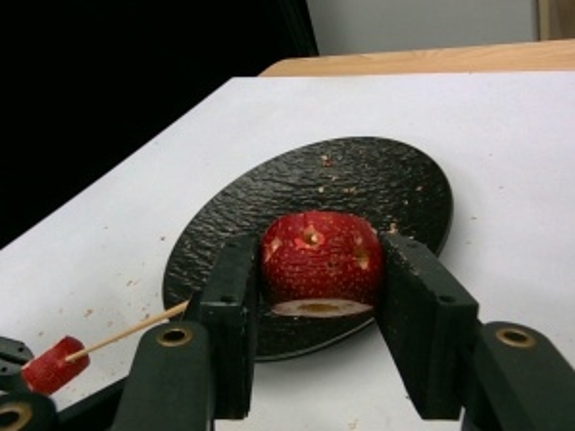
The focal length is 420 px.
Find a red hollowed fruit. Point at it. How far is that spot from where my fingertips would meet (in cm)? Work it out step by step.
Where the fingertips would meet: at (316, 255), depth ~ 11.2 cm
Red hollowed fruit: at (322, 254), depth ~ 8.6 cm
Forward = object depth - fingertip depth = 8.6 - 11.2 = -2.6 cm
Right of the fingertips ~ -0.1 cm
Down from the fingertips ~ -0.2 cm
Total distance = sqrt(forward**2 + right**2 + down**2) = sqrt((-2.6)**2 + (-0.1)**2 + (-0.2)**2) = 2.6 cm
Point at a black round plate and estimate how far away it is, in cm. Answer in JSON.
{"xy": [368, 177], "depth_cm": 31.1}
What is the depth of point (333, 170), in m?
0.338
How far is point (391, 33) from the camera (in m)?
1.226
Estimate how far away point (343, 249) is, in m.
0.087
